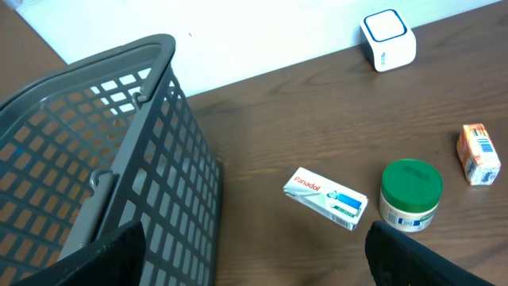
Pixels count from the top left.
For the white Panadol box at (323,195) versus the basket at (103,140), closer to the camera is the white Panadol box.
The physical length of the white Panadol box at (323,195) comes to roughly 12 cm.
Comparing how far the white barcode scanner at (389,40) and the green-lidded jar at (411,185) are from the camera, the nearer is the green-lidded jar.
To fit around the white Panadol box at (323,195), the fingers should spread 5 cm.
